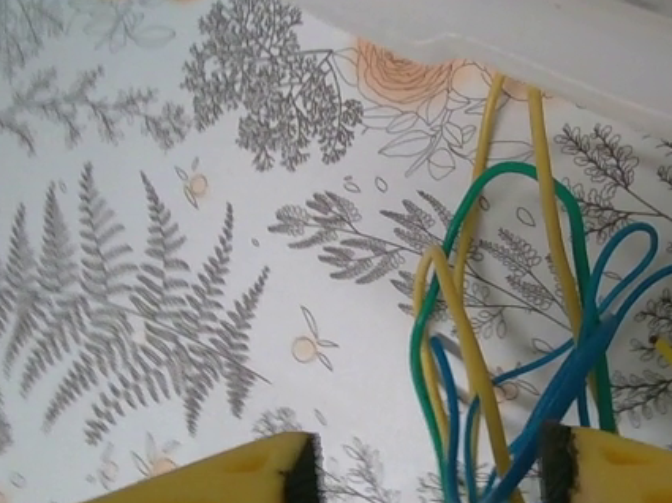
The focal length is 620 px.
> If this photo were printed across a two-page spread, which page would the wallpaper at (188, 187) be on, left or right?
left
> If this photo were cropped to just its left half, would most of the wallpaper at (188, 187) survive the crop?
yes
